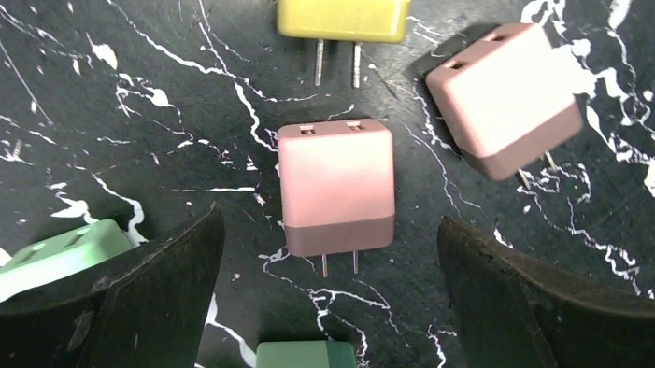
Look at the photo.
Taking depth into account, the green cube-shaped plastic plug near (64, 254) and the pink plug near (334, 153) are 10 cm apart.
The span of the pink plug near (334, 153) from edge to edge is 4 cm.
